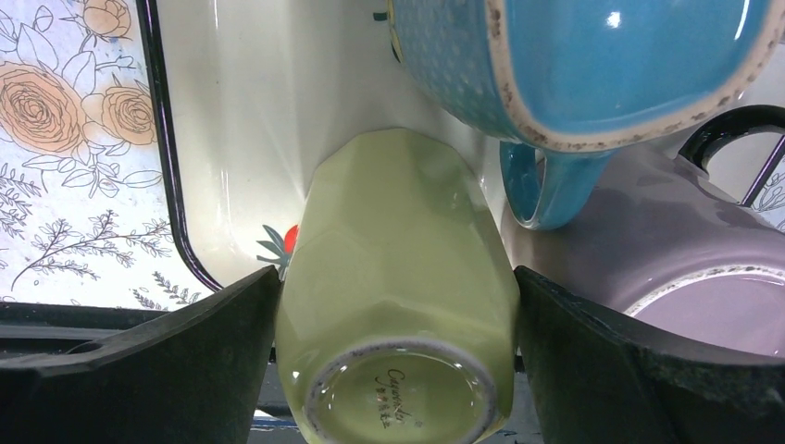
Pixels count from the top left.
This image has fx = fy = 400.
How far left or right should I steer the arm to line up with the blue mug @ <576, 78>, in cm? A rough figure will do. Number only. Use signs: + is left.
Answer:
-3
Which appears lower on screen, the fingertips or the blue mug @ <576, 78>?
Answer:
the fingertips
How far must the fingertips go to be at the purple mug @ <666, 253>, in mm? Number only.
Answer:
87
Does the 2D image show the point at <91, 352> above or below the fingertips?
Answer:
below
